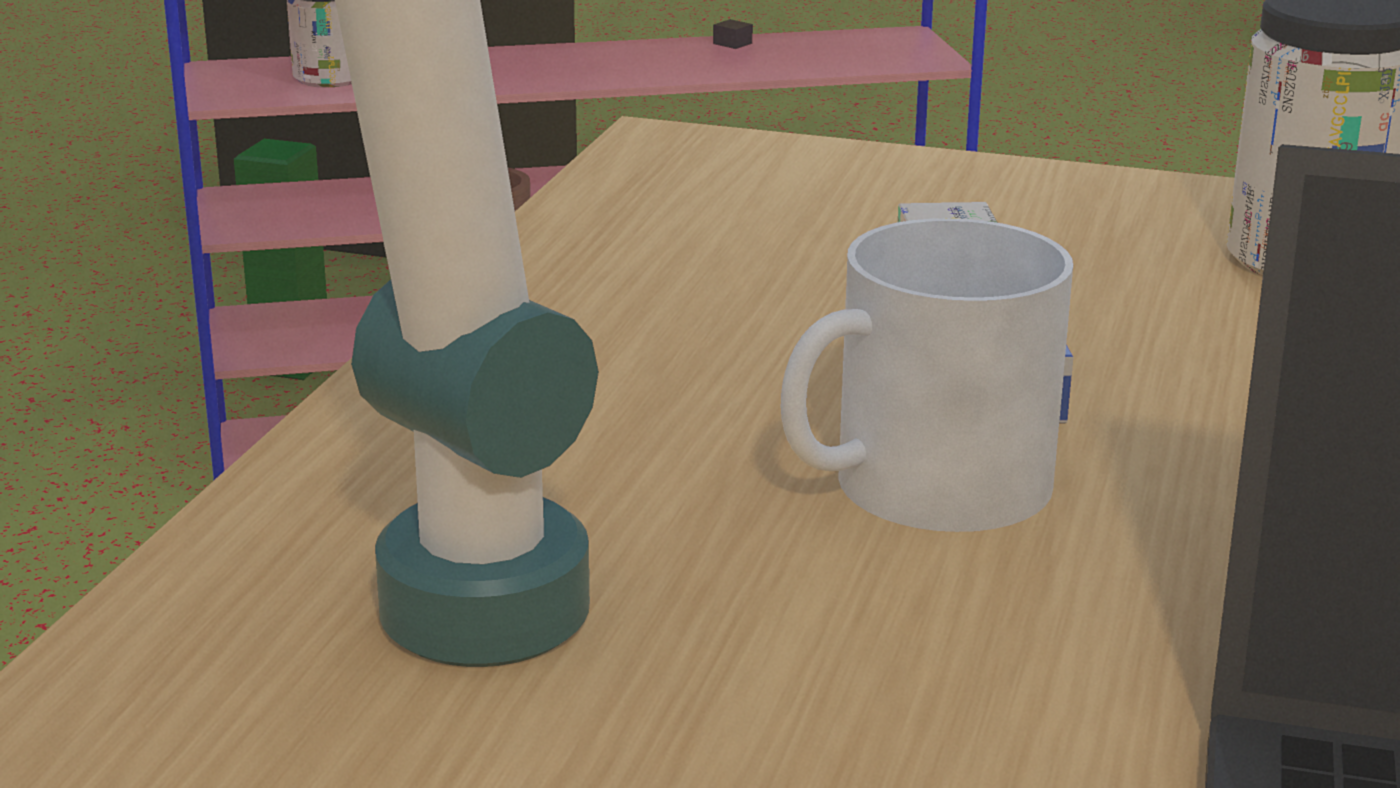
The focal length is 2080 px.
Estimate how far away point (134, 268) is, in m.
2.79
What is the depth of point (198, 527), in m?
0.82
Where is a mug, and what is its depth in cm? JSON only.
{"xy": [943, 374], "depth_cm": 79.7}
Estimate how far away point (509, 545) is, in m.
0.73
